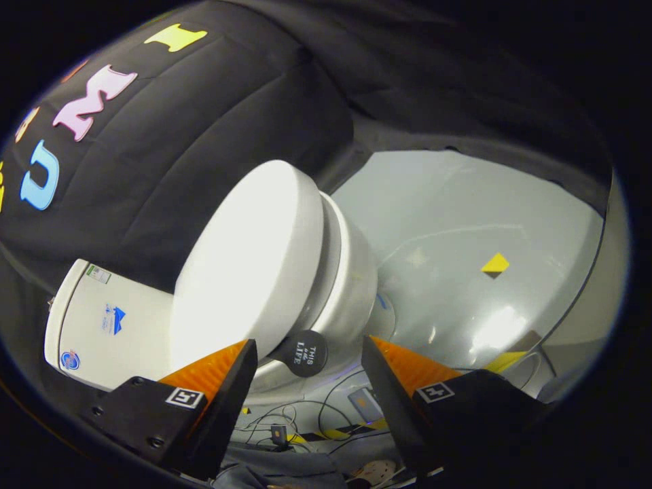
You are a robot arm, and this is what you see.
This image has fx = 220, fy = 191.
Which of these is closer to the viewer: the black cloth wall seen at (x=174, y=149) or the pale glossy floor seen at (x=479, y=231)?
The closer one is the pale glossy floor.

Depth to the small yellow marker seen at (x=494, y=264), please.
The depth is 35.7 cm.

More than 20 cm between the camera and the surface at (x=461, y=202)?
yes

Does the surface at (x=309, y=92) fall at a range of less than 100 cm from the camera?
yes

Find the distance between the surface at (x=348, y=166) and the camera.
Close to 89.4 cm.

